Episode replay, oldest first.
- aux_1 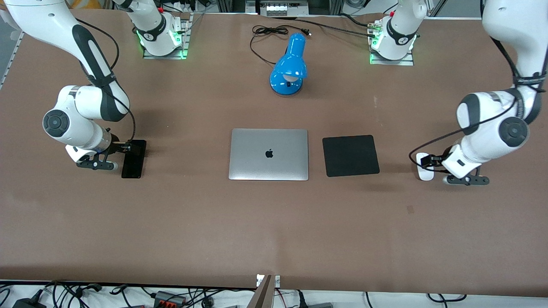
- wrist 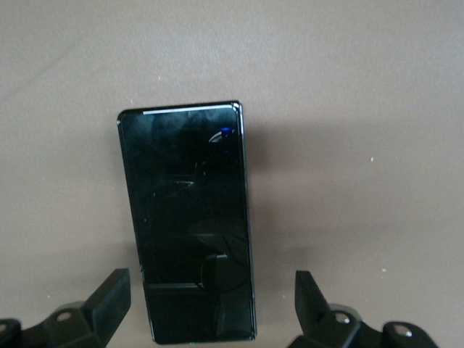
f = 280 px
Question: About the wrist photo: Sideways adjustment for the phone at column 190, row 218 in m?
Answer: left 0.014 m

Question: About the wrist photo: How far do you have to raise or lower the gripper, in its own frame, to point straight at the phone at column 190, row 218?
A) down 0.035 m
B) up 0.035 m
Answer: B

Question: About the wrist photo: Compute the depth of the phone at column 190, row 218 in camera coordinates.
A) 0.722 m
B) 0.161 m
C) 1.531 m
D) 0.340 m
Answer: B

